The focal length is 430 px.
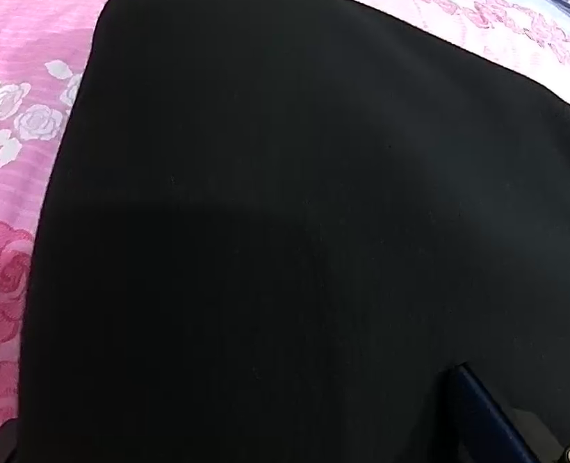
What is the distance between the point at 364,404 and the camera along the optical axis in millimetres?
106

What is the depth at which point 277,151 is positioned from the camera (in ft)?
0.39

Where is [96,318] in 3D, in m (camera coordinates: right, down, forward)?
(-0.040, 0.019, 0.084)

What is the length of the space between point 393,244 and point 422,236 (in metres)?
0.01

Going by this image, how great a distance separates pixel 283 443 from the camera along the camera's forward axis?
94 millimetres

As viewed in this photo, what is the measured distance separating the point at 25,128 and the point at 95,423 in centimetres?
13.5

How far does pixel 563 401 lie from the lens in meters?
0.12

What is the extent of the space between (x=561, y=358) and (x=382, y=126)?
109mm

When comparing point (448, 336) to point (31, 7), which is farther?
point (31, 7)

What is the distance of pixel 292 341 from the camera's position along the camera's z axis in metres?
0.10

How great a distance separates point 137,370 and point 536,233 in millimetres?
155

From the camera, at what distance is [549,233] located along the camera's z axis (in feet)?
0.52

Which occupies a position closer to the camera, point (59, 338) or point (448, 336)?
point (59, 338)

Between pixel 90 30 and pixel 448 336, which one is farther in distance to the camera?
pixel 90 30

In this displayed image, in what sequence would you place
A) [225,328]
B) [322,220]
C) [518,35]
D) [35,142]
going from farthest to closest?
[518,35]
[35,142]
[322,220]
[225,328]

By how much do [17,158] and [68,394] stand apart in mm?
114

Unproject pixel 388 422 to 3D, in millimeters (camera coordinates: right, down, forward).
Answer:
(28, 51, 106)

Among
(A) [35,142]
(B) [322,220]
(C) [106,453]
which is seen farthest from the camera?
(A) [35,142]

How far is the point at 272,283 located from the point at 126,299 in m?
0.04

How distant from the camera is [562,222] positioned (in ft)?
0.54

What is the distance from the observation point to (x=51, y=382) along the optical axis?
7.7cm

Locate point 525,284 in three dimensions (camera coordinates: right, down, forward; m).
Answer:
(0.090, 0.019, 0.142)

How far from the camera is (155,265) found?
0.09m
